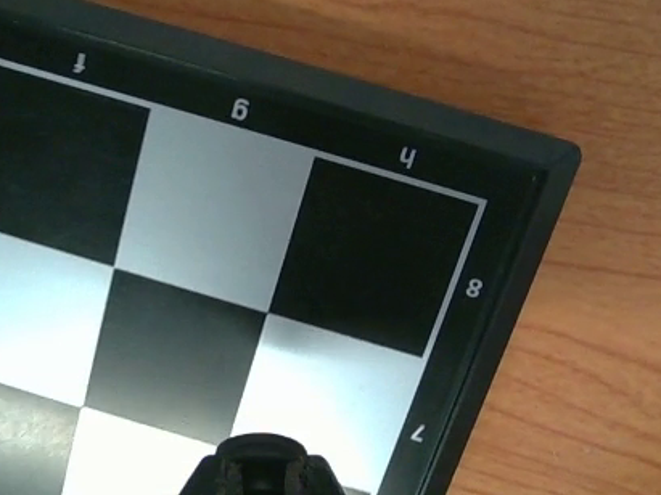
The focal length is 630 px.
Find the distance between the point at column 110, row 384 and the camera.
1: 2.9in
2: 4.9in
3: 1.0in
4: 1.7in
2
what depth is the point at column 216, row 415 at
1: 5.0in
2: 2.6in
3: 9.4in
1
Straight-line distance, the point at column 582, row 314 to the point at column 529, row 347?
0.5in
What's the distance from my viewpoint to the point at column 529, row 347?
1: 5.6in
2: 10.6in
1
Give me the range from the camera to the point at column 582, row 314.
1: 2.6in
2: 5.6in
2
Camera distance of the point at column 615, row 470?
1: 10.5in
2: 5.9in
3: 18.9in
2
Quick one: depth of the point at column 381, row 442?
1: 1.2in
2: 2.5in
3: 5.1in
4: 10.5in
3
